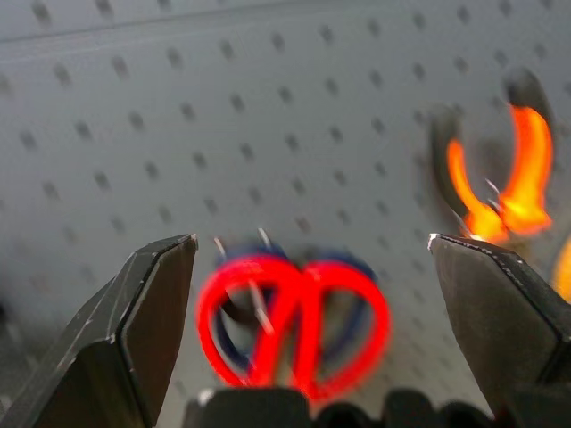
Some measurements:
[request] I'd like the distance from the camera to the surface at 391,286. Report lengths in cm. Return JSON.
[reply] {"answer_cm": 22.6}
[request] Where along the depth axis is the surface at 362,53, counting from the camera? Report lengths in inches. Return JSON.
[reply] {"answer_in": 6.6}
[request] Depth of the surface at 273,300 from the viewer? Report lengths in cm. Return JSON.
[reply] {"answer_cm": 17.0}
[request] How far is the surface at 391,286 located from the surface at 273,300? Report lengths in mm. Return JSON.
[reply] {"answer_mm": 93}
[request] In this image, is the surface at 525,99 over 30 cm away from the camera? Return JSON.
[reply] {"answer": false}
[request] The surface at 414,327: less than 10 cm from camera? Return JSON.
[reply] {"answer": false}
